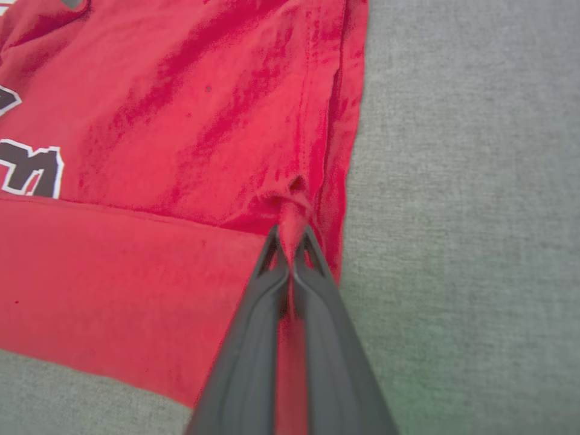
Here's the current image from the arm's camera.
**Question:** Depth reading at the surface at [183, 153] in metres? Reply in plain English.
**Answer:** It's roughly 0.148 m from the lens.

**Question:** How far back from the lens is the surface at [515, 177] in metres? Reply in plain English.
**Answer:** The camera is 0.123 m from the surface at [515, 177].

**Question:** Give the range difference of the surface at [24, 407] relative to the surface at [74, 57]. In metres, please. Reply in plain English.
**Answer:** Approximately -0.061 m.

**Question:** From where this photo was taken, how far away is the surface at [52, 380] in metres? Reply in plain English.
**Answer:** Estimated at 0.132 m.

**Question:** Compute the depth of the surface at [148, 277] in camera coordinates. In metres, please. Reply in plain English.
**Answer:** Depth: 0.134 m.

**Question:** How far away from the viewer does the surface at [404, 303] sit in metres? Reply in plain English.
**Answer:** Roughly 0.116 m.

